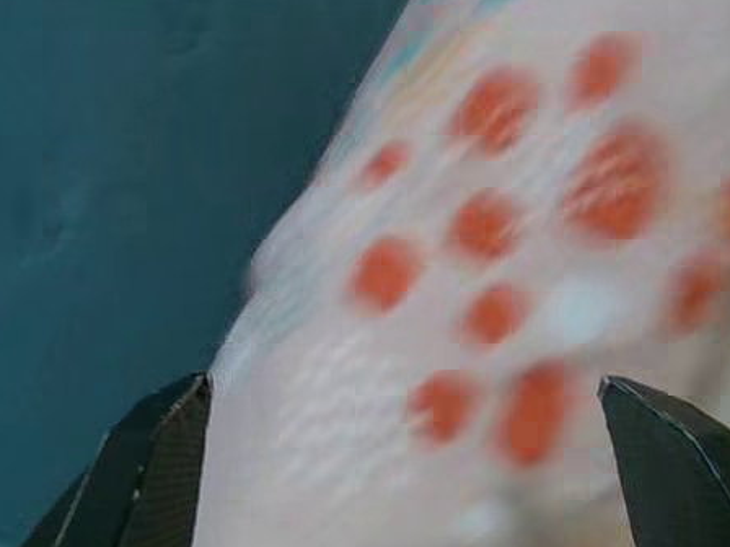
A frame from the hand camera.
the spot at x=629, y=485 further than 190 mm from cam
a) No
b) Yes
a
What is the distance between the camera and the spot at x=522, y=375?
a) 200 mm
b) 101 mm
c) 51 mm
a
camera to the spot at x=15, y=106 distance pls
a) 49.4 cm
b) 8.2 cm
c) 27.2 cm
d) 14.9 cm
a
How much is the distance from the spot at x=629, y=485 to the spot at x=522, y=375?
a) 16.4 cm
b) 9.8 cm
b
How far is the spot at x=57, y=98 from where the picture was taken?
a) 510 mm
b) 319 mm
a
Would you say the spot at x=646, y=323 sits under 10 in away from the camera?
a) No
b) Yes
b
